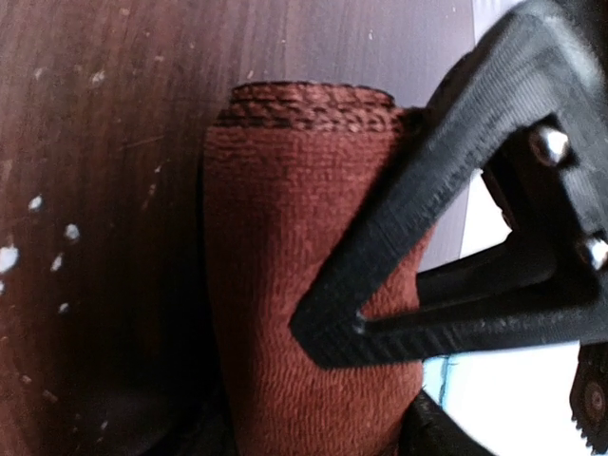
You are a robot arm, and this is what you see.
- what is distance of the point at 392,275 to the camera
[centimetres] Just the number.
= 6.0
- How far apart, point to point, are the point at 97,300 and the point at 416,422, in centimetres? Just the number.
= 8.0
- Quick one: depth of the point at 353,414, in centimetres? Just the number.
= 6.5
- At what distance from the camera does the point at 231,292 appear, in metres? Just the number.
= 0.063
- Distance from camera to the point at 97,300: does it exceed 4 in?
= No
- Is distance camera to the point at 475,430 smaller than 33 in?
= Yes
